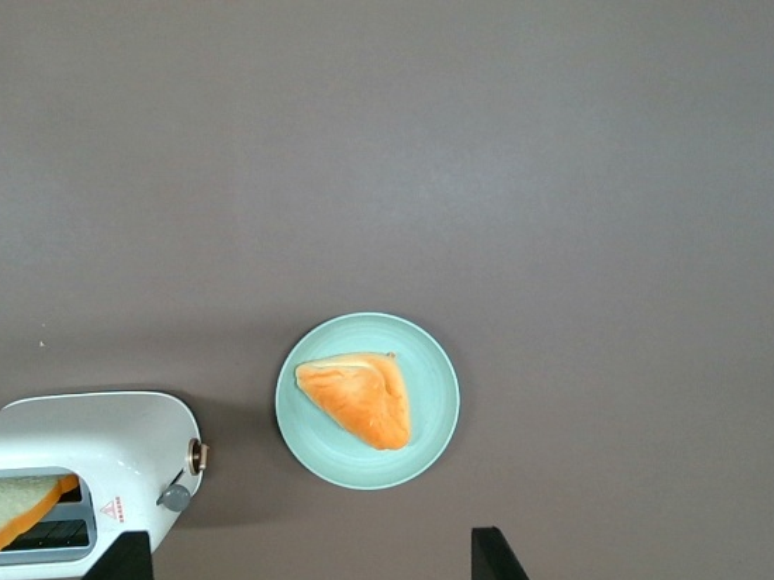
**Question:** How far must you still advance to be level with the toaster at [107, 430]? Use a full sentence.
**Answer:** Along the tool axis, the toaster at [107, 430] sits beyond the tool tip by 0.325 metres.

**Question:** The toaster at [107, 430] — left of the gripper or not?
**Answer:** Yes.

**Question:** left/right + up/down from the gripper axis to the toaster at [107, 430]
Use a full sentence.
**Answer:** To line the gripper up with the toaster at [107, 430] in its own frame, it should move 0.212 metres left and 0.071 metres down.

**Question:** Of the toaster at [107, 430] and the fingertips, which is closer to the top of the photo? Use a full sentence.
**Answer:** The toaster at [107, 430] is nearer the top of the photo than the fingertips.

